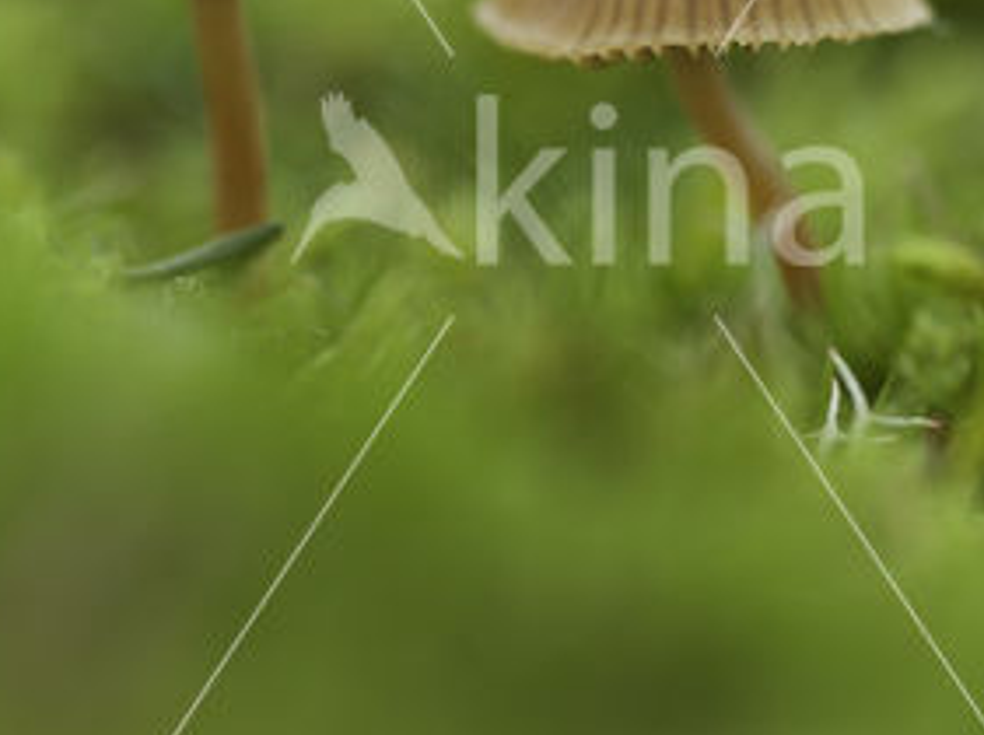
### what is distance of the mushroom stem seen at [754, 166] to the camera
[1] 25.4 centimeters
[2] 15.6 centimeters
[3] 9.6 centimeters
2

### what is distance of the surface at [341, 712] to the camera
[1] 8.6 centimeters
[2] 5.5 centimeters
1

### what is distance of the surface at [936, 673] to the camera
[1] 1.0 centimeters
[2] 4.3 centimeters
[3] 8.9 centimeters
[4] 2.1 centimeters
3

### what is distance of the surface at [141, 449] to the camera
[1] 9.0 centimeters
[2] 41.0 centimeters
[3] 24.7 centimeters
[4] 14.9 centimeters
1

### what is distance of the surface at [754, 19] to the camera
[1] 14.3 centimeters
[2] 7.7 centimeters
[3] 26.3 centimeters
1

